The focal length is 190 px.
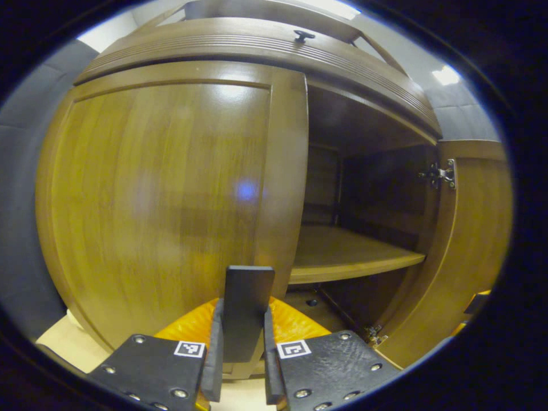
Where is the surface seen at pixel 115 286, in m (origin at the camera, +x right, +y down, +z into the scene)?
(-0.145, 0.089, 0.107)

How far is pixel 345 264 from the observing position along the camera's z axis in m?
0.210

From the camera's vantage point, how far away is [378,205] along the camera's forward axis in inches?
15.98

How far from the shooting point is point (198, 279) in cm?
12.7

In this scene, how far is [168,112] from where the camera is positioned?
0.109m

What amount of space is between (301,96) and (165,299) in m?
0.242

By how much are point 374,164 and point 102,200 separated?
20.97 inches

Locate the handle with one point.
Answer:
[244, 319]

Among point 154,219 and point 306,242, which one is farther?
point 306,242

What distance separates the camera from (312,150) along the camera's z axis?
0.560 metres

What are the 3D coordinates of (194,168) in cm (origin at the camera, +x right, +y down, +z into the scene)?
(-5.5, -3.0, 11.6)

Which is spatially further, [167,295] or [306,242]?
[306,242]

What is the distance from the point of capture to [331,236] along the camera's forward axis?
39.2 centimetres

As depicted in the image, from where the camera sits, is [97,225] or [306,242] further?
[306,242]

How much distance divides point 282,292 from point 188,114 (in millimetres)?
185

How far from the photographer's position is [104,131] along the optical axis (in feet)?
0.299

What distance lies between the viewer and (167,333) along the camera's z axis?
0.067 m

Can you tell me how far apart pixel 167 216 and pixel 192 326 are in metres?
0.089
